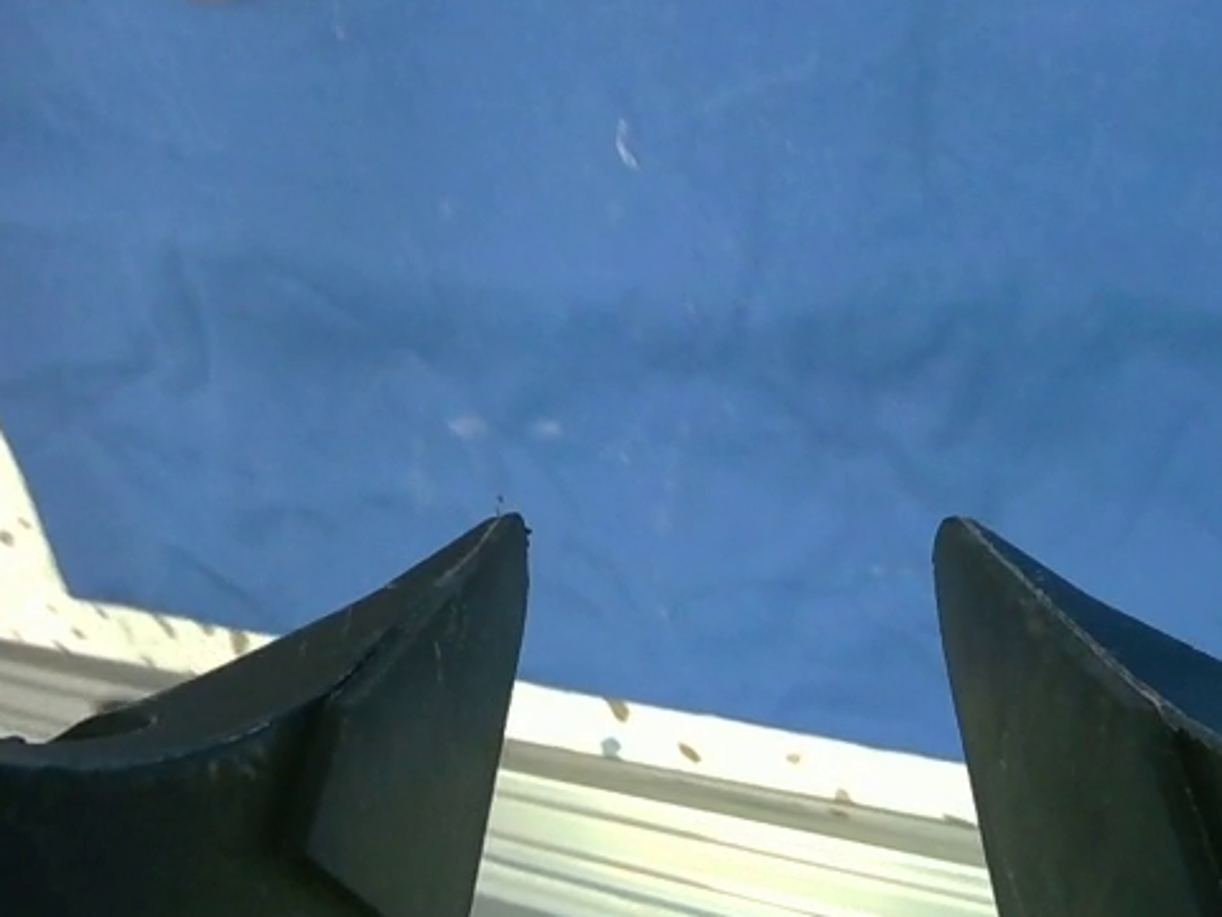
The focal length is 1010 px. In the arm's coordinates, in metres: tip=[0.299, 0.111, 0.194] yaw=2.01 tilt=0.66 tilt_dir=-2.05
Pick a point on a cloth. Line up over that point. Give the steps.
Cloth: at (922, 166)
Where the gripper would land: (991, 273)
Offset right in the image ~ -0.023 m
Offset up in the image ~ 0.031 m
Image right, in the arm's axes = (cos(yaw), sin(yaw)) = (cos(2.01), sin(2.01)) = (-0.425, 0.905)
Image up, in the arm's axes = (-sin(yaw), cos(yaw)) = (-0.905, -0.425)
Move = offset right * image right + offset up * image up = -0.023 * (-0.425, 0.905) + 0.031 * (-0.905, -0.425) = (-0.018, -0.034) m
Goal = tip + move = (0.299, 0.111) + (-0.018, -0.034) = (0.281, 0.077) m
Distance to move = sqrt((-0.018)**2 + (-0.034)**2) = 0.038 m
Already lined up (within 0.02 m)? 0.038 >= 0.02, so no
